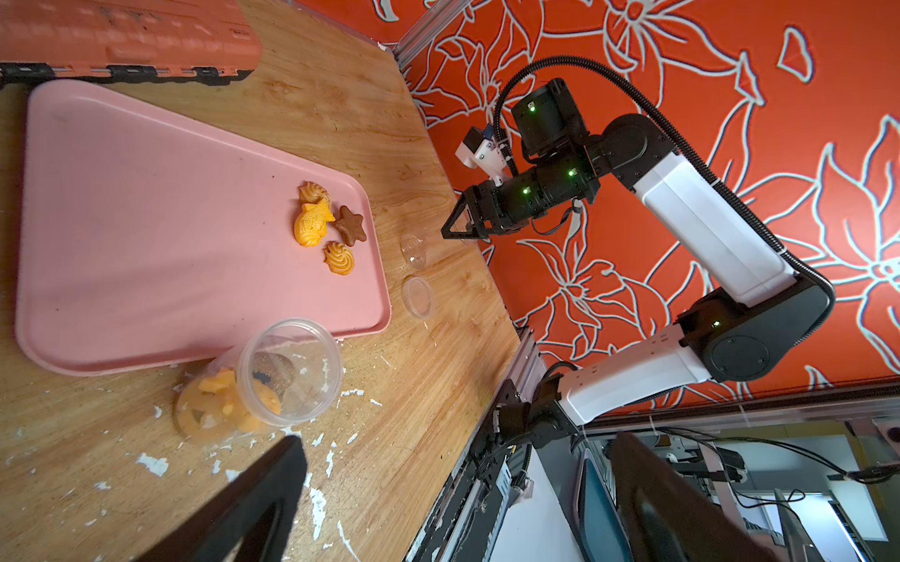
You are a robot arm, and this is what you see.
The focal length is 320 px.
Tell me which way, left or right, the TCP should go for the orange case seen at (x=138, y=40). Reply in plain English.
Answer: Looks like left.
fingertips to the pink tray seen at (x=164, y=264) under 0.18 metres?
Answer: no
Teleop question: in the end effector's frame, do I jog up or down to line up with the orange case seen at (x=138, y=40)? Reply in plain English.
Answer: Shift up.
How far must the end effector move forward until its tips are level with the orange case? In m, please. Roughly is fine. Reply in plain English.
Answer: Close to 0.24 metres.
